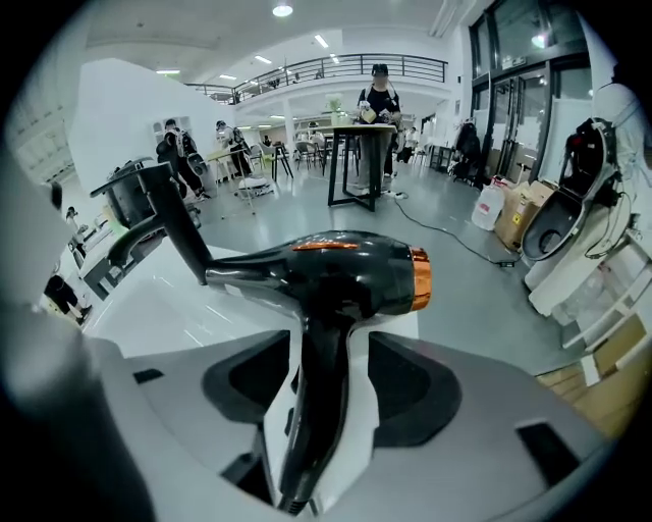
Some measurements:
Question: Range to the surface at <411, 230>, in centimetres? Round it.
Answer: Maybe 117 cm.

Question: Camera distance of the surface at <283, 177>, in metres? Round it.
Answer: It's roughly 2.73 m from the lens.

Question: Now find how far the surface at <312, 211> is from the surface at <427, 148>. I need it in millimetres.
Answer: Around 4993 mm, point to point.

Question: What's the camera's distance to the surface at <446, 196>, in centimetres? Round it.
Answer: It's roughly 187 cm from the lens.

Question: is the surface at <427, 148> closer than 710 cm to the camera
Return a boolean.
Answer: true

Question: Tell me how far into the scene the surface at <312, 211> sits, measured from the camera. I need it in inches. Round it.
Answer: Looks like 58 in.

